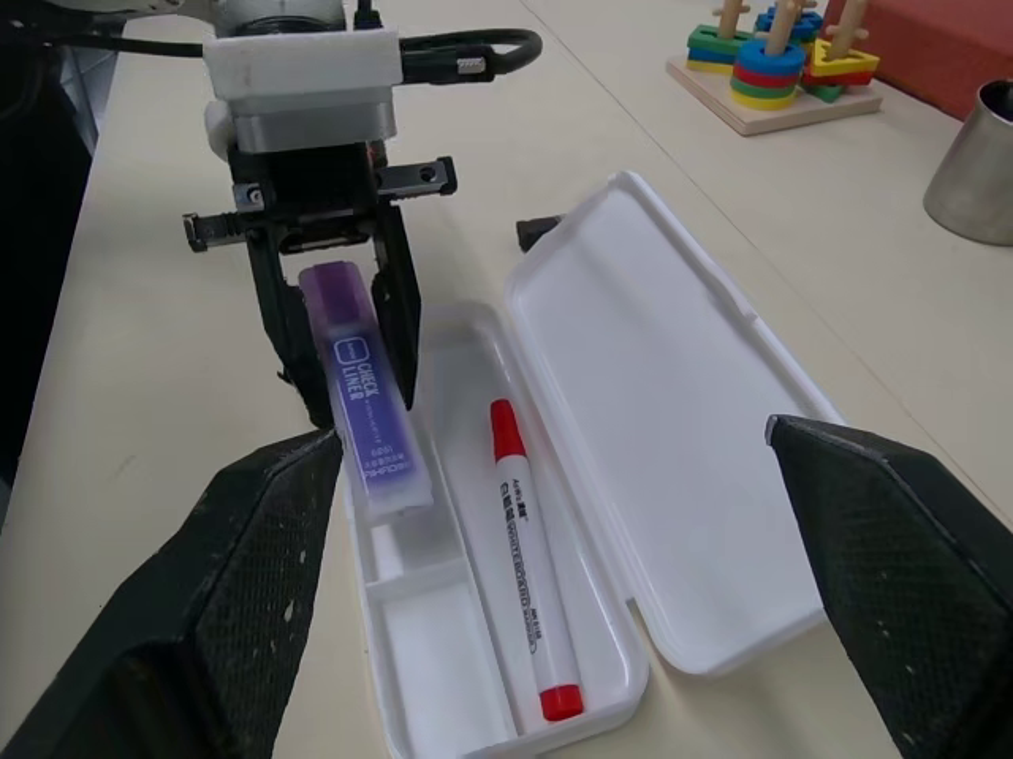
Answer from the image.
Q: If the hand sits mid-frame, which side of it, left or right, has less room to spare because of the lid?
A: right
Q: The lid should sit in the middle of the final image. Adding canvas is not allowed, only trimming: which side, left or right?
A: left
